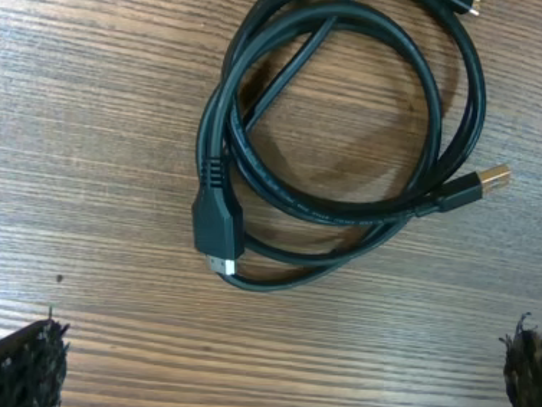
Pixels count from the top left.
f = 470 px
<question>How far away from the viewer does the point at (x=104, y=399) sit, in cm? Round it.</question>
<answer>24 cm.</answer>
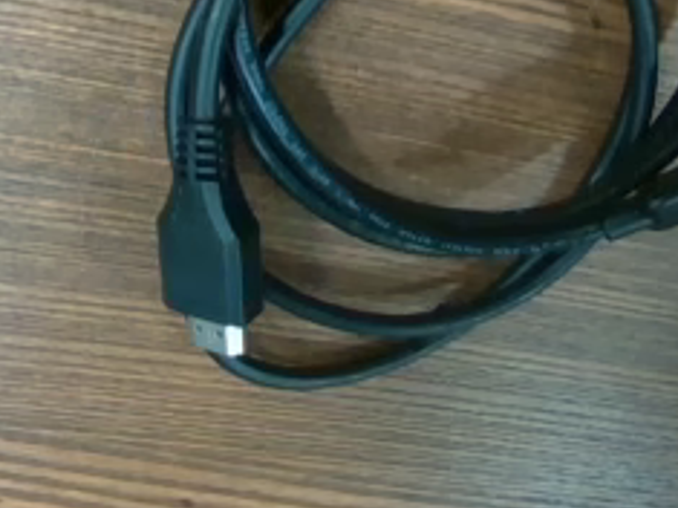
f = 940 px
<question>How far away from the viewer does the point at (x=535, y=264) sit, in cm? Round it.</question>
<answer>22 cm.</answer>
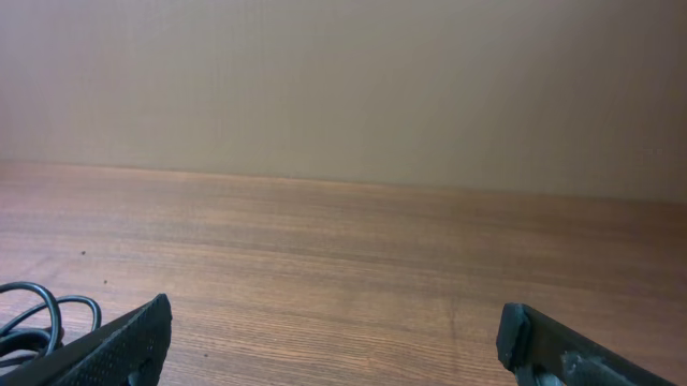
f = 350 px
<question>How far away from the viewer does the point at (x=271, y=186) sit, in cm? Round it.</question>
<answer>62 cm.</answer>
